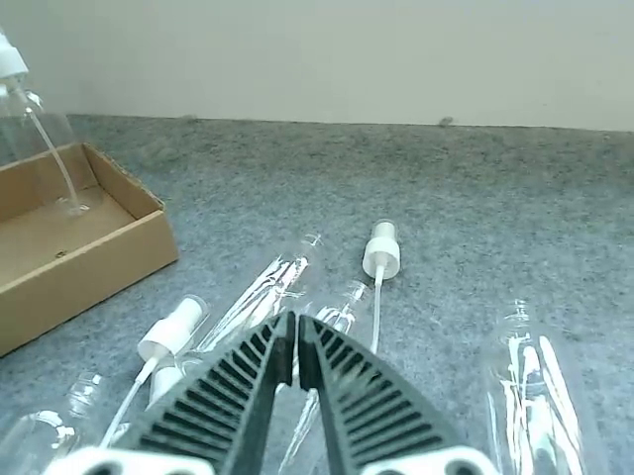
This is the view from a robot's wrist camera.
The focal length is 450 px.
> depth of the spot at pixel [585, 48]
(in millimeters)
approximately 367 mm
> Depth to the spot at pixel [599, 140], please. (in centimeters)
approximately 38.6 cm
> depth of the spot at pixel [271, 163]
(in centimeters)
approximately 39.8 cm
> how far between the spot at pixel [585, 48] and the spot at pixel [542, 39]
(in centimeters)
approximately 3.6 cm
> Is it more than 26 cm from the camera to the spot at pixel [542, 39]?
yes
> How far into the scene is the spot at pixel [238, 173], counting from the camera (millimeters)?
approximately 390 mm
